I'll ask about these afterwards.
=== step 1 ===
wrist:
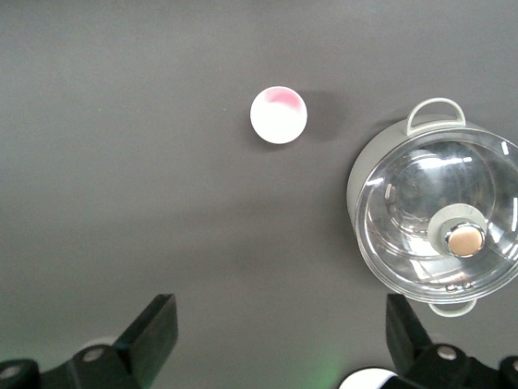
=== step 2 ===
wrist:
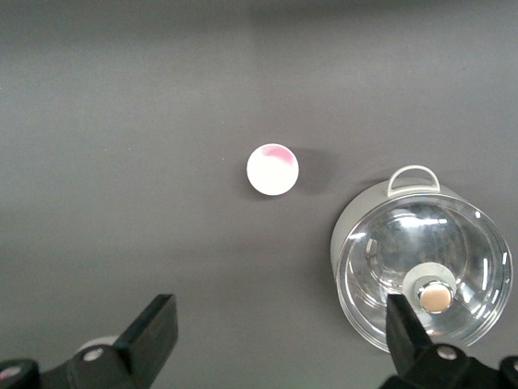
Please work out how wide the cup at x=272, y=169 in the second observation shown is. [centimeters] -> 8.3 cm
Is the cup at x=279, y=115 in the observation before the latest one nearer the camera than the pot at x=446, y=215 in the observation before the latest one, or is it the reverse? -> the pot
